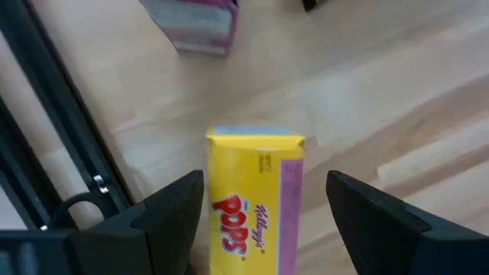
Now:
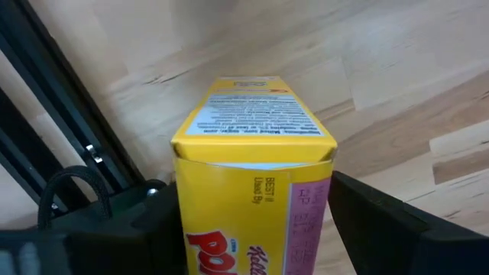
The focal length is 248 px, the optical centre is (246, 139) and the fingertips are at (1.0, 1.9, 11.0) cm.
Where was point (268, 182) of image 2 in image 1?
[267, 158]
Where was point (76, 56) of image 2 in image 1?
[94, 102]
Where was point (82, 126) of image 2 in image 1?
[93, 158]
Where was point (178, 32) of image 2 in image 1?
[178, 86]
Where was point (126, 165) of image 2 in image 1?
[127, 197]
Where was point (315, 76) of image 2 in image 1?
[284, 119]
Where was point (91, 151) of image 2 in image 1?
[97, 181]
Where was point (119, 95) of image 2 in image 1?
[126, 134]
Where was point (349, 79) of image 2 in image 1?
[311, 120]
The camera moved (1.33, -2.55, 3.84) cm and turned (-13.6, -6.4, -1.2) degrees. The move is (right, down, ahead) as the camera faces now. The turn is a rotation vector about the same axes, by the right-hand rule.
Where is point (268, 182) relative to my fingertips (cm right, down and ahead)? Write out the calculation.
Same point in image 1: (267, 158)
Lens distortion: small
Corrected for the turn = (267, 158) rotated by (13.6, 6.4, 1.2) degrees = (296, 99)
Parallax in y = 99 - 182 = -83 px
Pixels from centre = 99 - 139 = -40 px
Depth = (focal length * move down - pixels from centre * move ahead) / parallax = (248 * (-2.55) - (-40) * 3.84) / (-83) = (-632.4 - (-153.6)) / (-83) = -478.8 / (-83) = 5.8 cm
Right of the camera = (x - centre x) * depth / focal length = (268 - 246) * 5.8 / 248 = 0.5 cm
Down from the camera = (y - centre y) * depth / focal length = (182 - 139) * 5.8 / 248 = 1.0 cm
From the fingertips = (right, down, depth) - fingertips = (0.5, 1.0, 5.8) - (1.0, 1.9, 11.0) = (-0.5, -0.9, -5.2) cm
Between the fingers? no
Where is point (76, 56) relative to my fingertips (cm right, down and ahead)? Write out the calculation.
Same point in image 1: (94, 102)
Lens distortion: small
Corrected for the turn = (94, 102) rotated by (13.6, 6.4, 1.2) degrees = (123, 40)
Parallax in x = 123 - 76 = 47 px
Pixels from centre = 123 - 246 = -123 px
Depth = (focal length * move right - pixels from centre * move ahead) / parallax = (248 * 1.33 - (-123) * 3.84) / 47 = (329.84 - (-472.32)) / 47 = 802.16 / 47 = 17.1 cm
Right of the camera = (x - centre x) * depth / focal length = (76 - 246) * 17.1 / 248 = -11.7 cm
Down from the camera = (y - centre y) * depth / focal length = (56 - 139) * 17.1 / 248 = -5.7 cm
From the fingertips = (right, down, depth) - fingertips = (-11.7, -5.7, 17.1) - (1.0, 1.9, 11.0) = (-12.7, -7.6, 6.1) cm
Between the fingers? no
